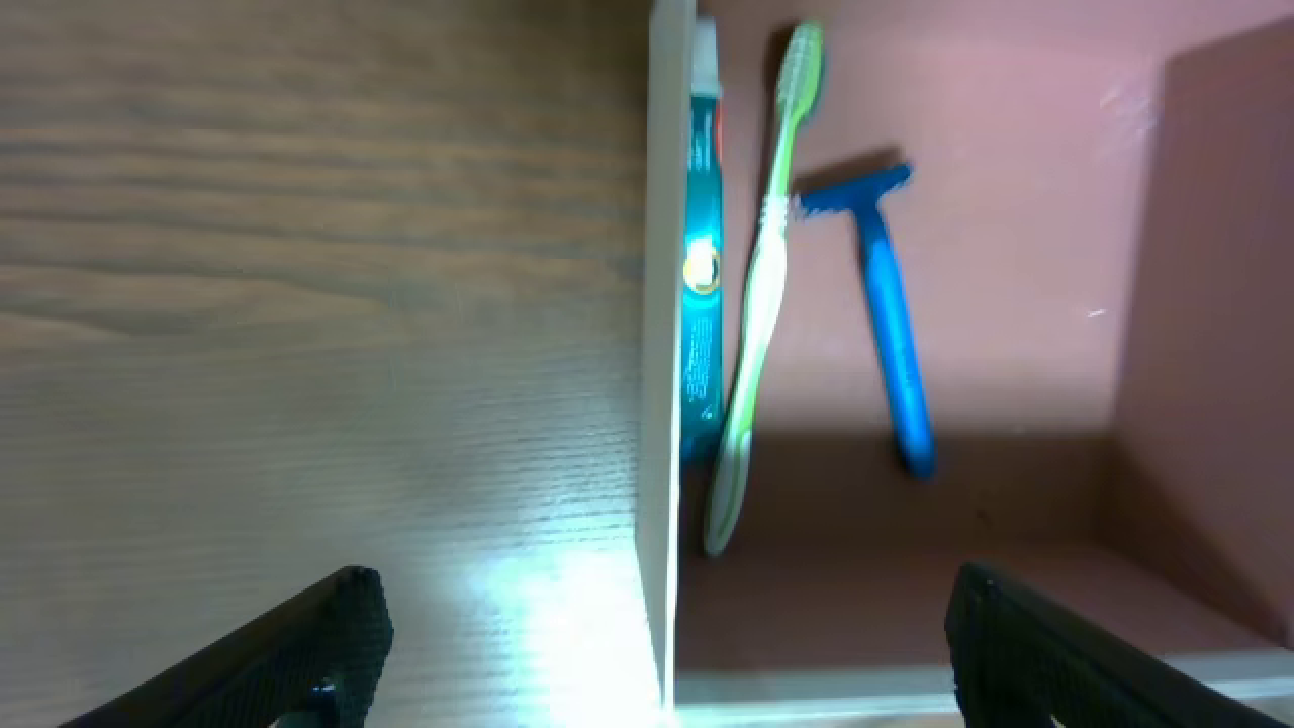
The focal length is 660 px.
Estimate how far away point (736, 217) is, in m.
0.232
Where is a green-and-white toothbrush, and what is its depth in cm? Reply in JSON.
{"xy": [801, 63], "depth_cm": 21.4}
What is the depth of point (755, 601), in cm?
21.4
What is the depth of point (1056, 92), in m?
0.235
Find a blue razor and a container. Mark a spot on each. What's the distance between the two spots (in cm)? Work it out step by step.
Blue razor: pixel (856, 195), depth ≈ 22.9 cm
Container: pixel (1084, 118), depth ≈ 23.8 cm
Offset in the image plane ≈ 9.2 cm
Depth offset = 23.8 - 22.9 = 0.9 cm
Distance = sqrt(offset in the image plane^2 + depth offset^2) = sqrt(9.2^2 + 0.9^2) = 9.2 cm
